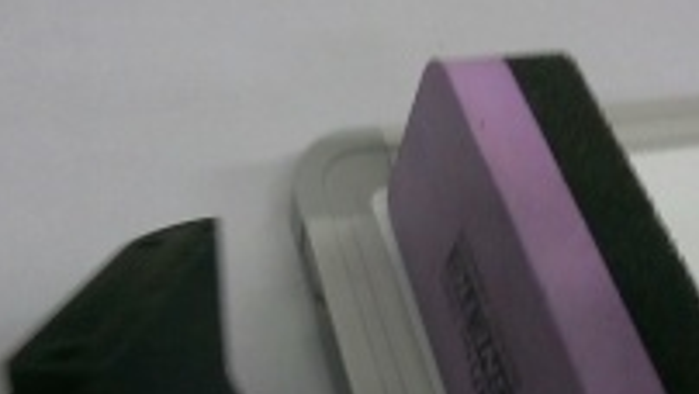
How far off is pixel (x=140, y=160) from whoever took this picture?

It's about 19.1 cm away.

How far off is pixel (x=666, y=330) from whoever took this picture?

It's about 11.0 cm away.

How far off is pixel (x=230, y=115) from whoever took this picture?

It's about 20.4 cm away.

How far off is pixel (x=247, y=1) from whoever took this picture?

It's about 23.3 cm away.

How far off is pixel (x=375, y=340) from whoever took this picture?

It's about 15.8 cm away.

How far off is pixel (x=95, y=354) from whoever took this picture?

It's about 7.0 cm away.

